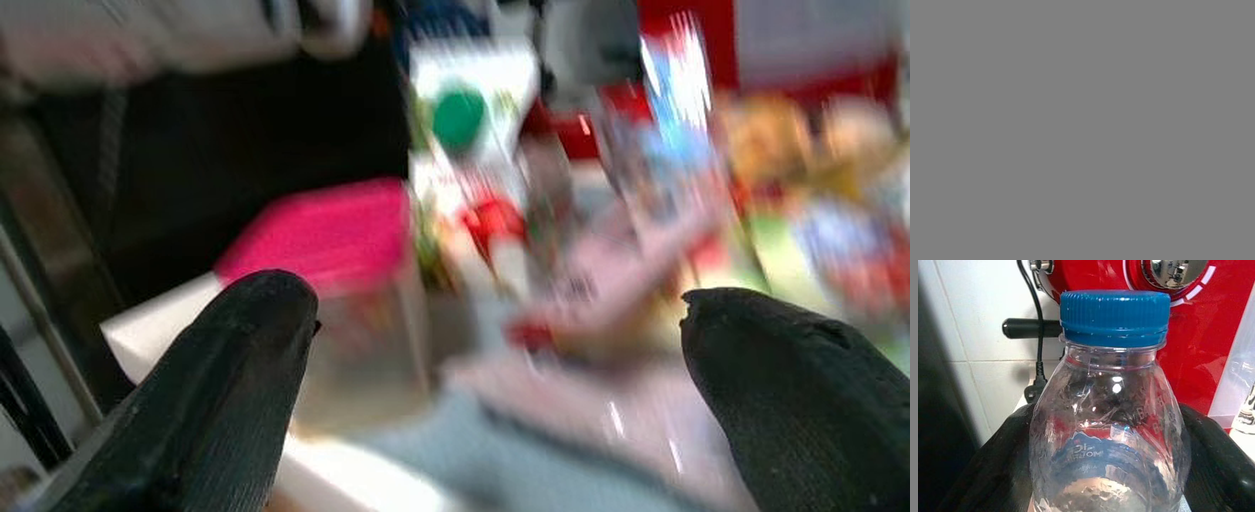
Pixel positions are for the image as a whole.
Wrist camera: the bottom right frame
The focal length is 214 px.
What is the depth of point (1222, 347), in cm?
20.1
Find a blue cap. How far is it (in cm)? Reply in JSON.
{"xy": [1114, 311], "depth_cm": 5.7}
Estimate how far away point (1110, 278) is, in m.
0.167
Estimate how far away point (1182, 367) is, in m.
0.213
